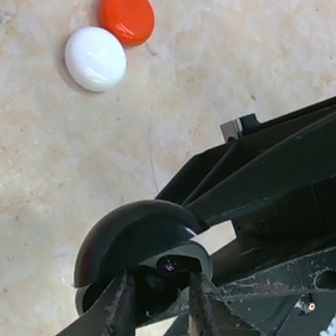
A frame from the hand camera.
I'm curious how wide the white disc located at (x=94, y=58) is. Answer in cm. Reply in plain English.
To grasp the white disc located at (x=94, y=58), the gripper must open about 4.6 cm.
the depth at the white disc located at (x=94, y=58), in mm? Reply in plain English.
The camera is separated from the white disc located at (x=94, y=58) by 350 mm.
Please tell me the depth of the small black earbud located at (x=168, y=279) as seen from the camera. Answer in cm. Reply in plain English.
The distance between the lens and the small black earbud located at (x=168, y=279) is 15.5 cm.
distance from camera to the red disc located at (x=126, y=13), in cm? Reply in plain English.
Looking through the camera, the red disc located at (x=126, y=13) is about 37.0 cm away.
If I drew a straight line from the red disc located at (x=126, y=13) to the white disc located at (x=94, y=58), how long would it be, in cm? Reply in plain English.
The vector from the red disc located at (x=126, y=13) to the white disc located at (x=94, y=58) has a length of 5.3 cm.
